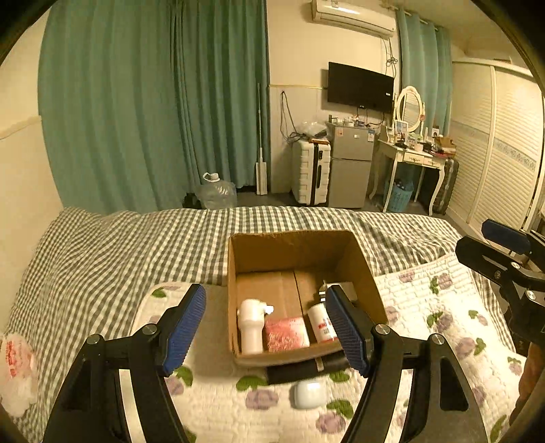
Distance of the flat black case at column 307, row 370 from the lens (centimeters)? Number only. 26.9
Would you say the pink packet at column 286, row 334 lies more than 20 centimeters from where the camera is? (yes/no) yes
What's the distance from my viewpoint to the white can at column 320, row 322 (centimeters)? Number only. 31.1
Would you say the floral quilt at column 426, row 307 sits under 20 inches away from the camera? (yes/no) yes
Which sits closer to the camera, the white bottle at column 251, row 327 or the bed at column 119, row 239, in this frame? white bottle
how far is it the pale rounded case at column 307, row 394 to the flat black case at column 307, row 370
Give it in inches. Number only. 1.6
